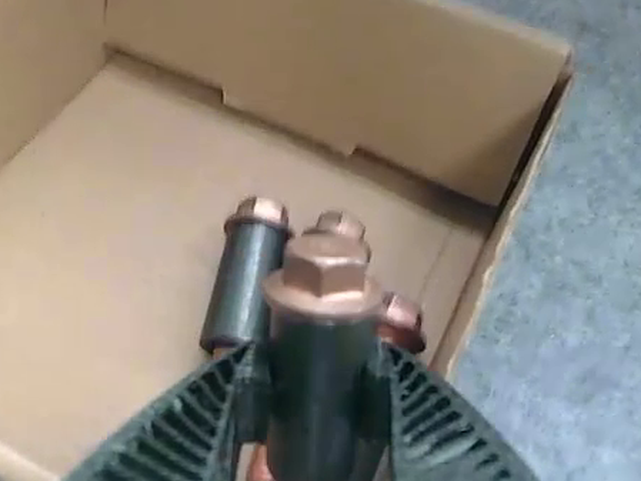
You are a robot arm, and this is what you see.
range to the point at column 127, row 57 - 23.6 cm
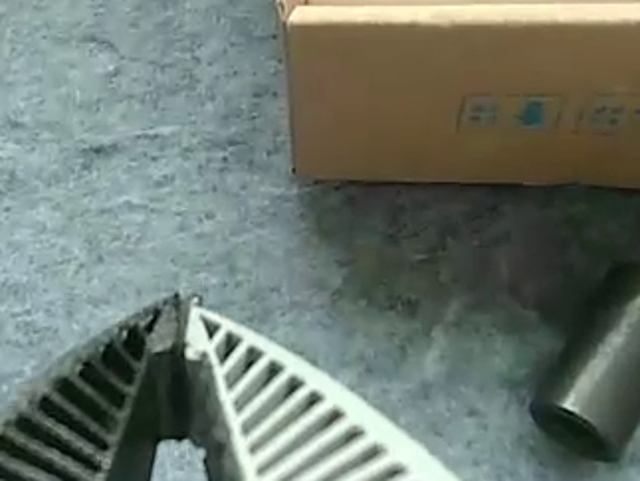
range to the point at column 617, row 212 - 20.2 cm
